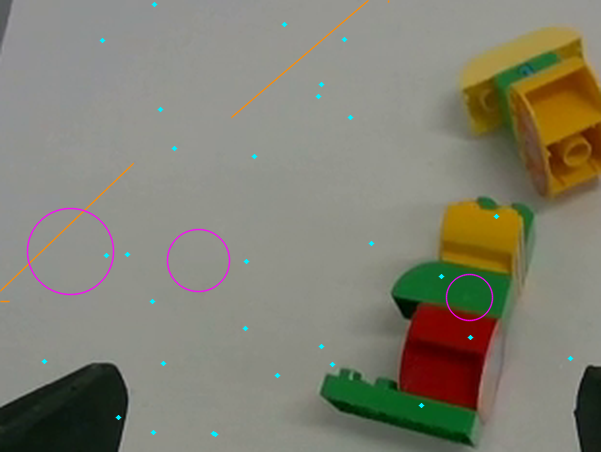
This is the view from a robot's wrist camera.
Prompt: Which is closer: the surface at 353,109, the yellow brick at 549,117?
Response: The yellow brick at 549,117, I think.

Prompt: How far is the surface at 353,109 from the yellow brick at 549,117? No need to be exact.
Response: About 0.12 meters, straight-line.

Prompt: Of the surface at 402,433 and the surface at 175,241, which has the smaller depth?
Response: It looks like the surface at 402,433 is nearer.

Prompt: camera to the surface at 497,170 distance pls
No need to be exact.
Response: 0.38 meters from the camera.

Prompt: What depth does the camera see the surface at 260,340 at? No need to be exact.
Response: About 0.37 meters.

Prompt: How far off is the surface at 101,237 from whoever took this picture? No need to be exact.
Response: The camera is 0.43 meters from the surface at 101,237.

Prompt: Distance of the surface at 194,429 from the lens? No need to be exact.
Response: Depth: 0.36 meters.

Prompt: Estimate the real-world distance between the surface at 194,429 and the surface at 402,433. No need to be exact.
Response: I get 0.10 meters.

